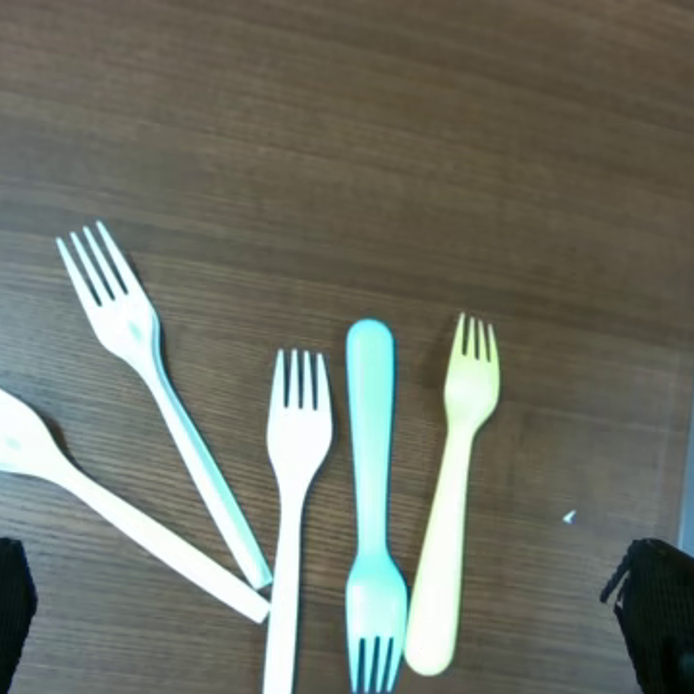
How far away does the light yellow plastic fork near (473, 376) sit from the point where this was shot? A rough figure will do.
approximately 285 mm

